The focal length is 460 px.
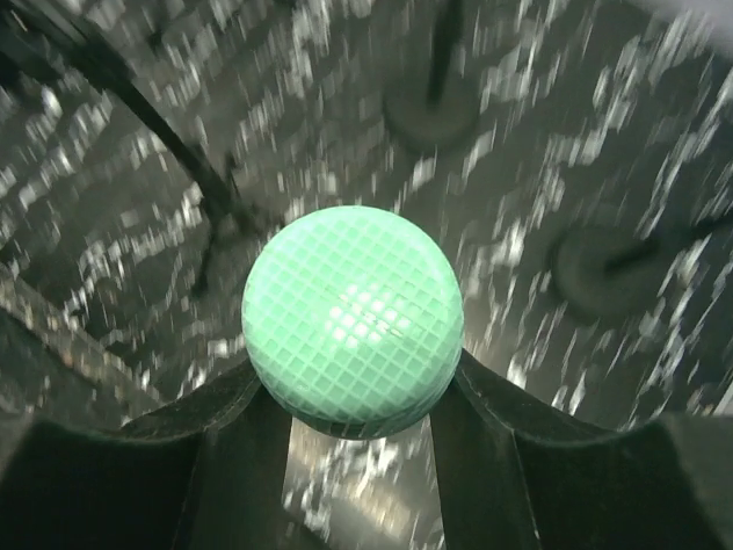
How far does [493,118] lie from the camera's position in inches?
20.22

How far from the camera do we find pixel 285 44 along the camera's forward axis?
0.537m

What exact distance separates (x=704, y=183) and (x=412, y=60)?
35.3 centimetres

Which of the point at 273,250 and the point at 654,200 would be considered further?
the point at 654,200

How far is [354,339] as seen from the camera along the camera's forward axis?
84mm

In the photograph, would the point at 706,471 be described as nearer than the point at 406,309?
Yes

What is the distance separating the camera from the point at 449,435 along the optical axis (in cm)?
10.6

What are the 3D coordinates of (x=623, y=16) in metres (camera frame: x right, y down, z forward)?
(0.305, -0.306, 0.535)

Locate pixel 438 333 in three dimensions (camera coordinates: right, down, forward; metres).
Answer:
(0.014, 0.011, 0.087)

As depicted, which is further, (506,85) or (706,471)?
(506,85)

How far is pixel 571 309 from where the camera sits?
469mm

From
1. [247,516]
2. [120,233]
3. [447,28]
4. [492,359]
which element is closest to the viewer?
[247,516]

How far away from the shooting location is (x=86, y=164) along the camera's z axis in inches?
20.22

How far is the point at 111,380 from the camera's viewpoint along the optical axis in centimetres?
47.7

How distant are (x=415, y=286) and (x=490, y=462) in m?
0.034

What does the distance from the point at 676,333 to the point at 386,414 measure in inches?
19.54

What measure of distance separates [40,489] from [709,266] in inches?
23.21

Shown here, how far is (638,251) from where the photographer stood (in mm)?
412

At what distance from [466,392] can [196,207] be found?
470mm

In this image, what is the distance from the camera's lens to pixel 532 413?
0.261 ft

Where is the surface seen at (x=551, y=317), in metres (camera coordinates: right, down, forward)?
(0.192, 0.044, 0.470)

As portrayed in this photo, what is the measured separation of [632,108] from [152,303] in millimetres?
575

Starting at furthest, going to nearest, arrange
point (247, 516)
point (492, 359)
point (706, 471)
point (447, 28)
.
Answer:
point (492, 359)
point (447, 28)
point (247, 516)
point (706, 471)
